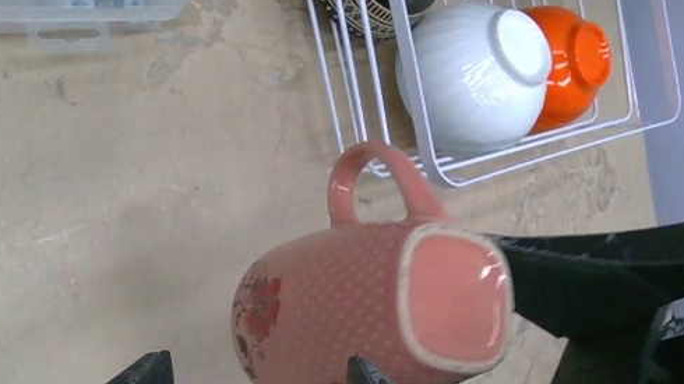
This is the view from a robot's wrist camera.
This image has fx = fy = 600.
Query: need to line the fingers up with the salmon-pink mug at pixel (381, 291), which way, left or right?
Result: right
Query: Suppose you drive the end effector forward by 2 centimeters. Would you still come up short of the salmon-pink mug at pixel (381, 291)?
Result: yes
